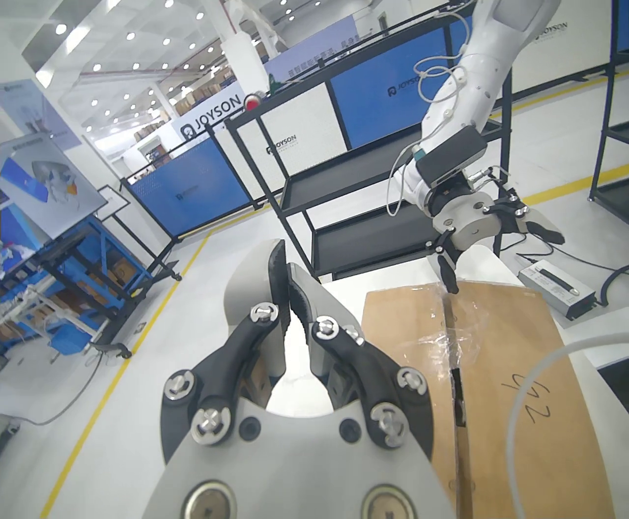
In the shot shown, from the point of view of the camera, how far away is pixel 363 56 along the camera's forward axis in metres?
0.60

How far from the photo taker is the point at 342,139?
2.72 meters

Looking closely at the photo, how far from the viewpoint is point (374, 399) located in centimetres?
6.2

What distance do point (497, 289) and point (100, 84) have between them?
5273 mm

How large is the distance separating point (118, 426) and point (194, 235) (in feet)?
9.18

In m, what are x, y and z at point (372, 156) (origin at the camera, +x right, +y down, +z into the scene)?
(0.296, -0.444, 0.958)

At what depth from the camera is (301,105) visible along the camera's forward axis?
8.211 feet

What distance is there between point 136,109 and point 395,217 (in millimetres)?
4914

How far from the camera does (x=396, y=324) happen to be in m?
0.33

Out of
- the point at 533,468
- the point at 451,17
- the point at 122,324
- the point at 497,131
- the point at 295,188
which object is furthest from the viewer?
the point at 122,324

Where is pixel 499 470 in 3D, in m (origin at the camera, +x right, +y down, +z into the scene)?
(0.169, 0.175, 0.178)

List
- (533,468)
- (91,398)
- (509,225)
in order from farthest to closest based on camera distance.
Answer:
(91,398) → (509,225) → (533,468)

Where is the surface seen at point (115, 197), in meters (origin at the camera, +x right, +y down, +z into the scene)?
(-2.174, -0.781, 2.663)

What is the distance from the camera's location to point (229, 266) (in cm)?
242.4

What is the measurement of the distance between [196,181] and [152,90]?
2414 mm

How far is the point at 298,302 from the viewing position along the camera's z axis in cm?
11.2

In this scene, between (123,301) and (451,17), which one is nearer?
(451,17)

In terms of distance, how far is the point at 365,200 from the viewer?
2.22 metres

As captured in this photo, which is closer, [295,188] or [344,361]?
[344,361]

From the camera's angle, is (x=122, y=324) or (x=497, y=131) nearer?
(x=497, y=131)

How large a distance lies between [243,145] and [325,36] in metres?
2.63

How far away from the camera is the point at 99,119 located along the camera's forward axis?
337.8cm

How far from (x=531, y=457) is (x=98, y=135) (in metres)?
4.95
